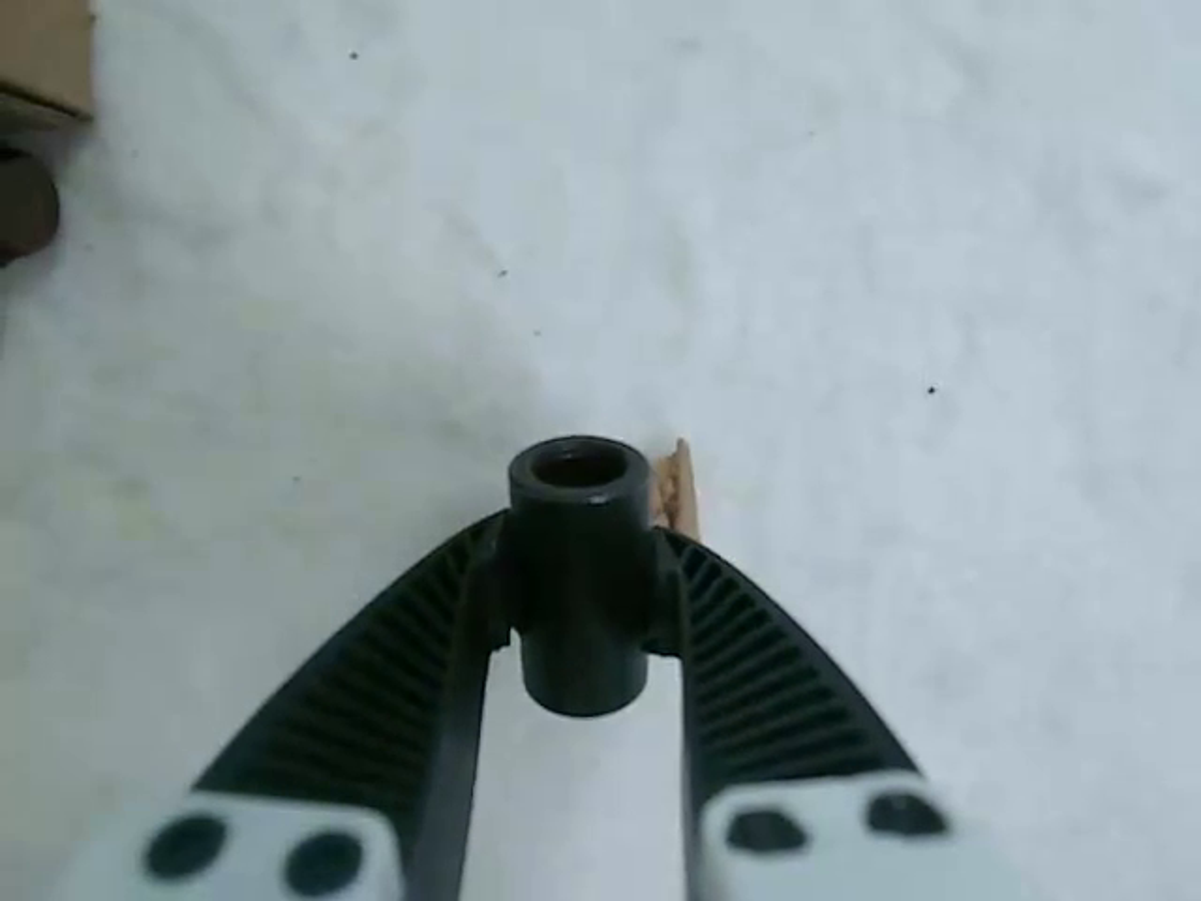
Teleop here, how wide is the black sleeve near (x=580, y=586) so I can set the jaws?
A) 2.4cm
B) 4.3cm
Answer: A) 2.4cm
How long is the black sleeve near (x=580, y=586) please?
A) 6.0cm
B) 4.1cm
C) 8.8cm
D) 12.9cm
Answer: B) 4.1cm
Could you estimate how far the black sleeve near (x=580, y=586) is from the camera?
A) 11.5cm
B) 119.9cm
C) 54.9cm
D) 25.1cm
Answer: A) 11.5cm
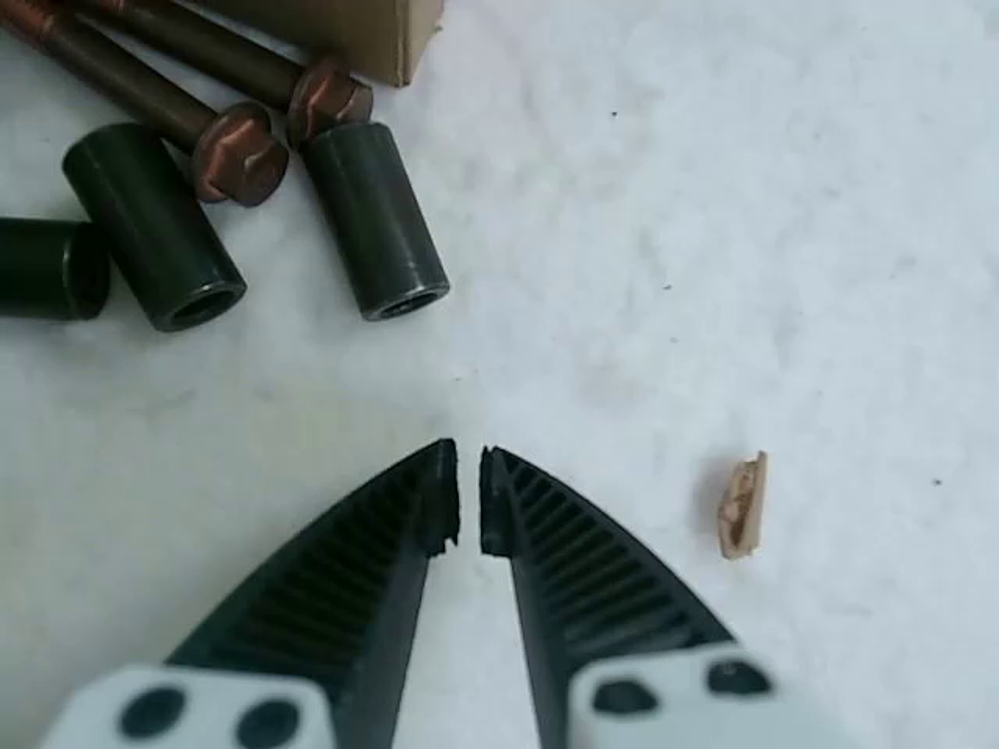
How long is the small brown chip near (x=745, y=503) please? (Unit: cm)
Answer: 2.0cm
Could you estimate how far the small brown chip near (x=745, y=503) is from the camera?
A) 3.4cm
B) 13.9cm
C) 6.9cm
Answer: B) 13.9cm
